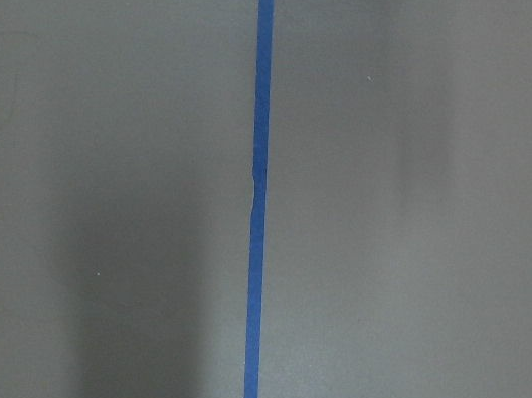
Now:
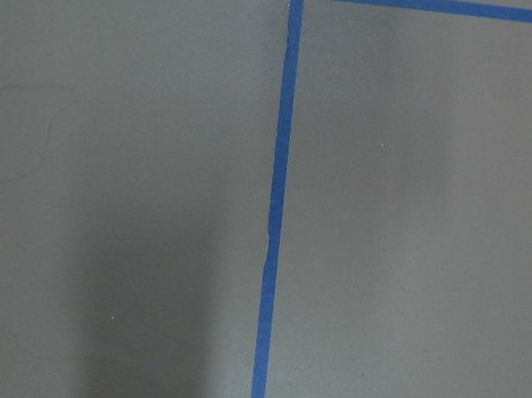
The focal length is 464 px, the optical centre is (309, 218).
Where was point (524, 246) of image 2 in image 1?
[525, 180]
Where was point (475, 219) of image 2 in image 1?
[471, 154]
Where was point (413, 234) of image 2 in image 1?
[407, 173]
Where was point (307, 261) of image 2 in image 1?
[296, 207]
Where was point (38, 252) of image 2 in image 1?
[15, 211]
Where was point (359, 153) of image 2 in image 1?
[345, 89]
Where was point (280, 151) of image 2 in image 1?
[260, 91]
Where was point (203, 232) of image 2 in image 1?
[185, 182]
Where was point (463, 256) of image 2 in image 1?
[460, 194]
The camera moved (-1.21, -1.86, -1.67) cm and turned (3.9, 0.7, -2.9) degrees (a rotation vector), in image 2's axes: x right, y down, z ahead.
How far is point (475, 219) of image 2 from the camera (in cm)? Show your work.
Match in image 1: (471, 154)
Lens distortion: small
Without the rotation = (471, 154) rotated by (-3.9, -0.7, 2.9) degrees = (466, 194)
Parallax in y = 194 - 219 = -25 px
Pixels from centre = 194 - 218 = -24 px
Depth = (focal length * move down - pixels from centre * move ahead) / parallax = (464 * (-1.86) - (-24) * (-1.67)) / (-25) = (-863.04 - 40.08) / (-25) = -903.12 / (-25) = 36.1 cm
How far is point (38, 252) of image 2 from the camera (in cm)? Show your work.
Match in image 1: (15, 211)
Lens distortion: small
Without the rotation = (15, 211) rotated by (-3.9, -0.7, 2.9) degrees = (7, 228)
Parallax in x = 7 - 38 = -31 px
Pixels from centre = 7 - 309 = -302 px
Depth = (focal length * move right - pixels from centre * move ahead) / parallax = (464 * (-1.21) - (-302) * (-1.67)) / (-31) = (-561.44 - 504.34) / (-31) = -1065.78 / (-31) = 34.4 cm
